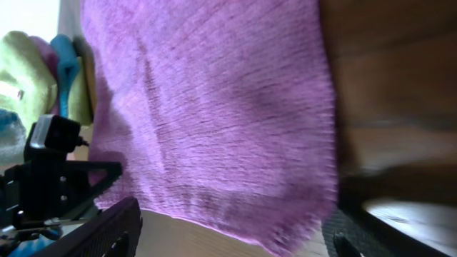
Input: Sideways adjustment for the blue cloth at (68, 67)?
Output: For the blue cloth at (68, 67): 266 mm to the left.
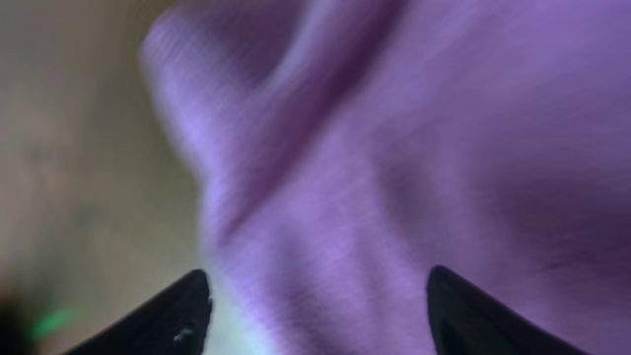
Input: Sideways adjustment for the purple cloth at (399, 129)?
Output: For the purple cloth at (399, 129): 39 mm to the right.
